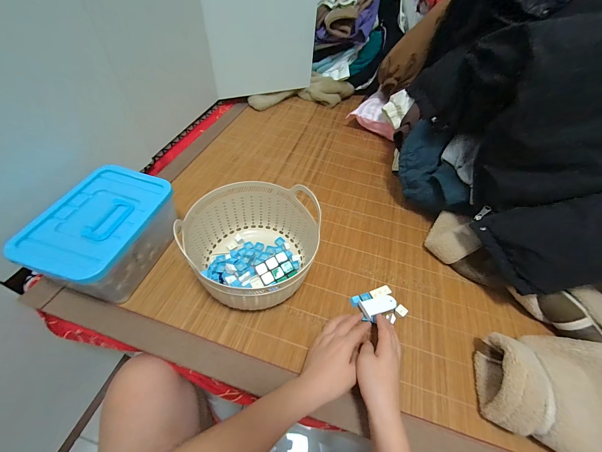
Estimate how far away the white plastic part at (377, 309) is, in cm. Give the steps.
Edges: (361, 312), (397, 302)
Physical size ~ 6.9 cm
Apparent size = sqrt((397 - 361)**2 + (312 - 302)**2) = 37 px
Focal length ~ 250 px
Distance = focal length * physical size / apparent size = 250 * 6.9 / 37 = 46.6 cm
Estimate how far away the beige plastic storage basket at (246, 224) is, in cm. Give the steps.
Edges: (173, 234), (320, 234)
Physical size ~ 28.3 cm
Apparent size = 320 - 173 = 147 px
Distance = focal length * physical size / apparent size = 250 * 28.3 / 147 = 48.1 cm
